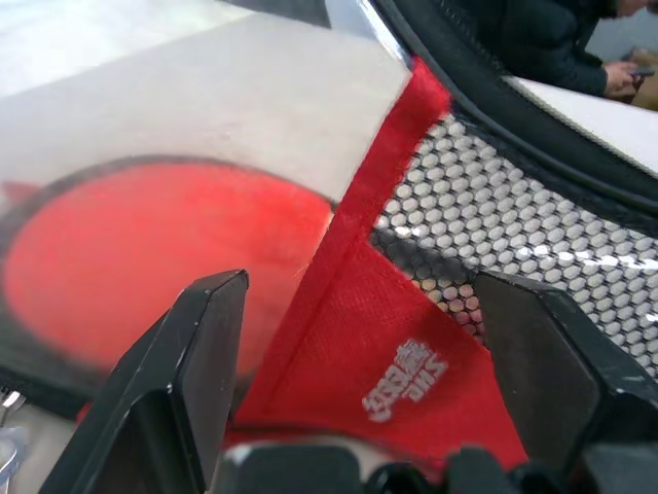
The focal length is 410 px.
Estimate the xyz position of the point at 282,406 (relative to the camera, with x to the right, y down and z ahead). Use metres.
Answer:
(-0.014, 0.047, 0.119)

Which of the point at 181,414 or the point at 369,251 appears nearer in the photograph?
the point at 181,414

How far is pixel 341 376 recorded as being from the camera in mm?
116

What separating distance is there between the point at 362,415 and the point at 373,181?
7.0 cm

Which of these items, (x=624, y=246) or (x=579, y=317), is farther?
(x=624, y=246)

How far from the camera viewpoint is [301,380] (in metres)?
0.117

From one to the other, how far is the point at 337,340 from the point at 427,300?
27 mm

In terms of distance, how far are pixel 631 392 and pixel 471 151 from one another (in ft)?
0.203

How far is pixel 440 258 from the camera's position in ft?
0.352

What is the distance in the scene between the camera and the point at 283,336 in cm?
11.2

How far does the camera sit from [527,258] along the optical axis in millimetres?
107

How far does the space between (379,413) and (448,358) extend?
28 millimetres

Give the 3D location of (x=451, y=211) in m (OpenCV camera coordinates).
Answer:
(0.031, -0.009, 0.105)

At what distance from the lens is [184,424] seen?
0.061 m

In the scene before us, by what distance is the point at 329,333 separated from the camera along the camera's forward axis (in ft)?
0.367

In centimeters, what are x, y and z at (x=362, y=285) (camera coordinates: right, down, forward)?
(0.8, 1.0, 10.7)

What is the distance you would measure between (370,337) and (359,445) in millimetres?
38

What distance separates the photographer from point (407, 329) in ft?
0.358

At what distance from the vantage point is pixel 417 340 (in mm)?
110

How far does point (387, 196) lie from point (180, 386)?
0.203 ft

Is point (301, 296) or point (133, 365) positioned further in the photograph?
point (301, 296)
